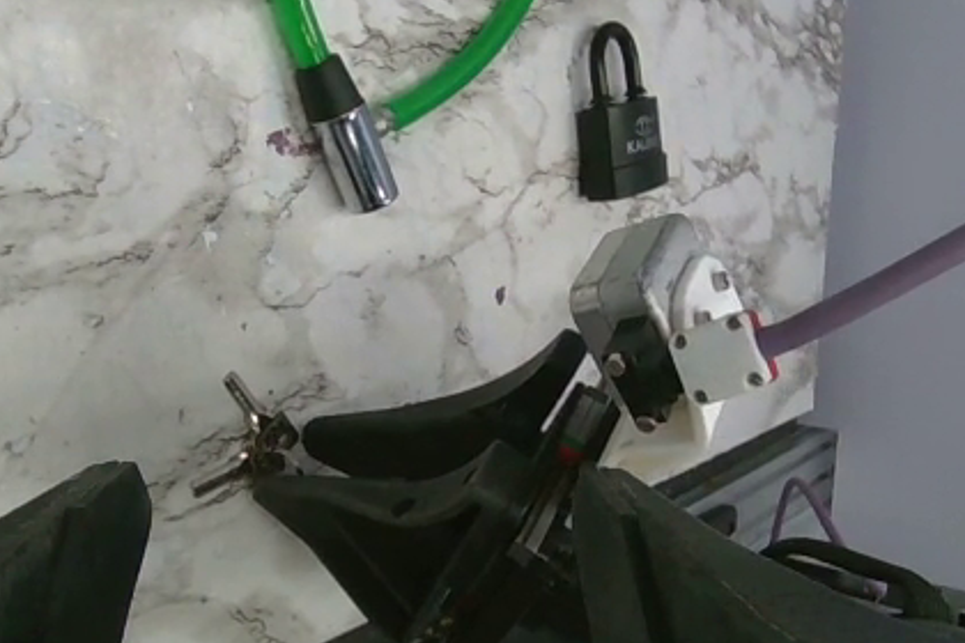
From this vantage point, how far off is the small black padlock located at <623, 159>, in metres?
0.464 metres
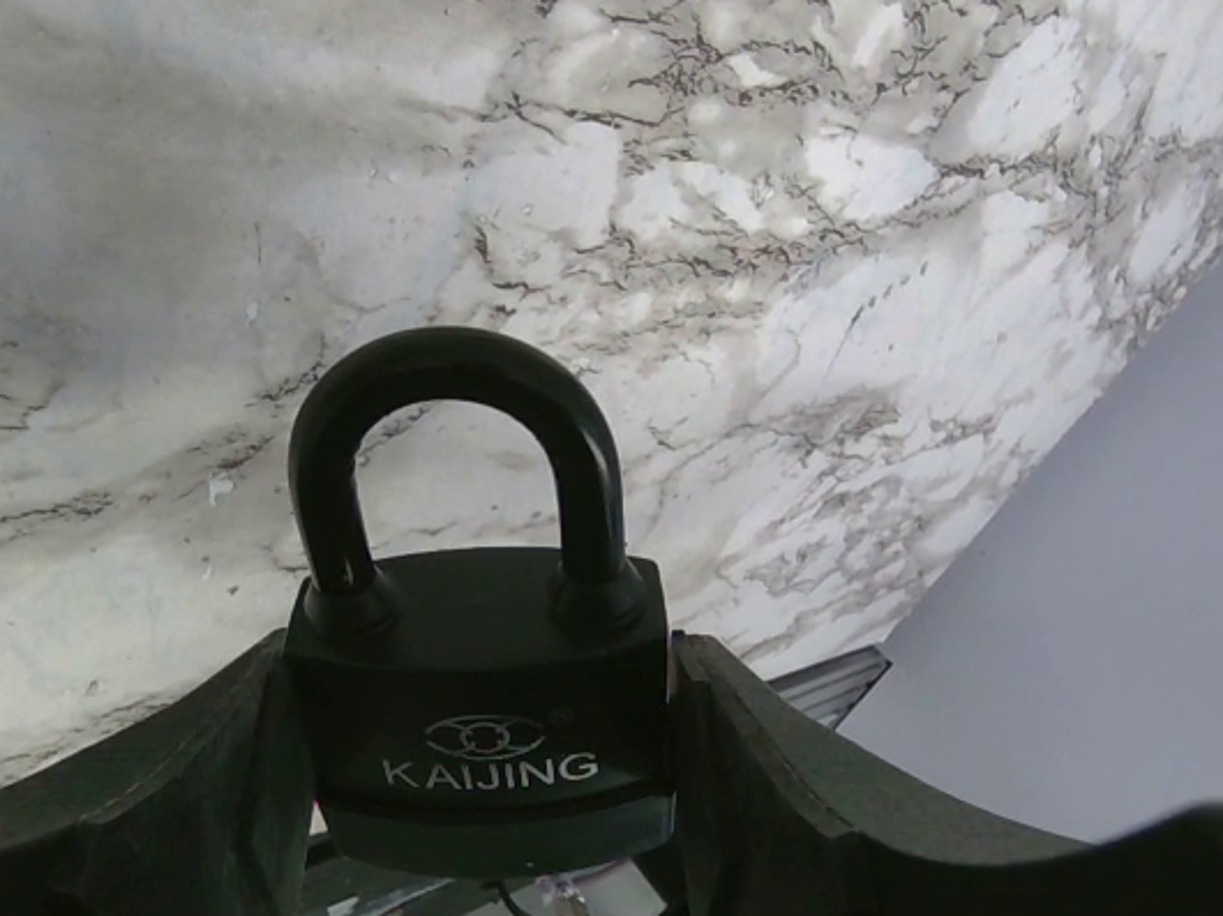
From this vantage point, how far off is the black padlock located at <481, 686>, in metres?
0.119 metres
